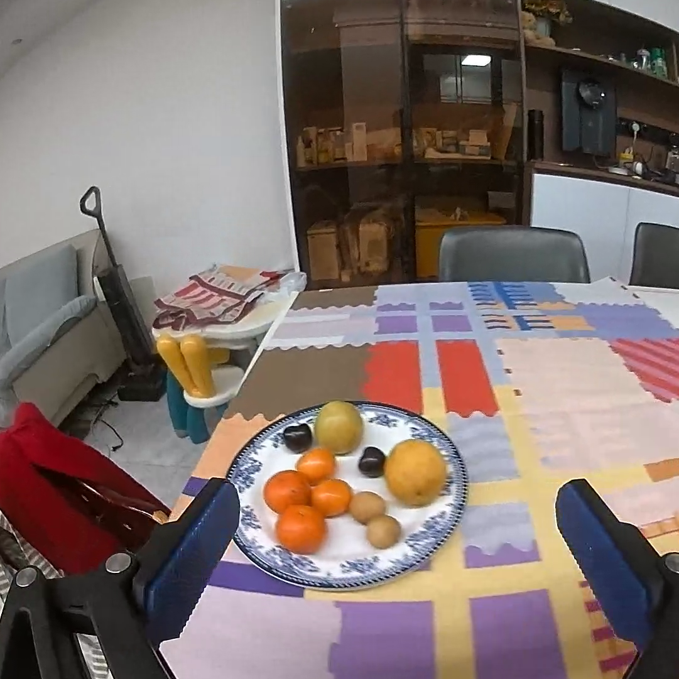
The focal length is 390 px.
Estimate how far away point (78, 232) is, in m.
1.521
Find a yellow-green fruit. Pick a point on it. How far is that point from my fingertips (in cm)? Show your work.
Where the fingertips would meet: pixel (396, 473), depth ≈ 13.1 cm
Yellow-green fruit: pixel (337, 426), depth ≈ 35.9 cm
Ahead = object depth − fingertip depth = 35.9 − 13.1 = 22.8 cm
Right of the fingertips ≈ -5.6 cm
Down from the fingertips ≈ 1.6 cm
Straight-line distance = √(ahead² + right² + down²) = √(22.8² + (-5.6)² + 1.6²) = 23.5 cm
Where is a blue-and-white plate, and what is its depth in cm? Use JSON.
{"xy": [347, 561], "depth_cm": 26.6}
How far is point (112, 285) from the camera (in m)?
1.471
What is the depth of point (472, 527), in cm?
30.0
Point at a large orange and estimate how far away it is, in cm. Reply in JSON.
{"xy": [299, 525], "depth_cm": 26.7}
